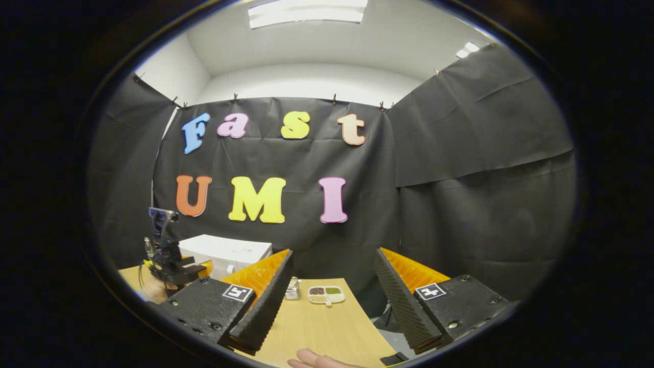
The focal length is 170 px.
Range to the spot at pixel (344,206), in inches? Number only. 40.1
Is the spot at pixel (288,161) or the spot at pixel (442,144) the nearer one? spot at pixel (442,144)
Depth to the spot at pixel (270,146), please. Give it in inches. Number only. 39.4
Could you estimate how far the spot at pixel (287,125) is from the camera, in inches? Number only. 39.8
In this image, is the spot at pixel (406,244) over 16 inches away from the camera? yep
How far apart are the spot at pixel (270,146) and the spot at pixel (344,206) in real space, point to point, in inches? Number only. 25.1
Checking: how far is the spot at pixel (395,212) from my camera right now, in inches? Number only. 40.3
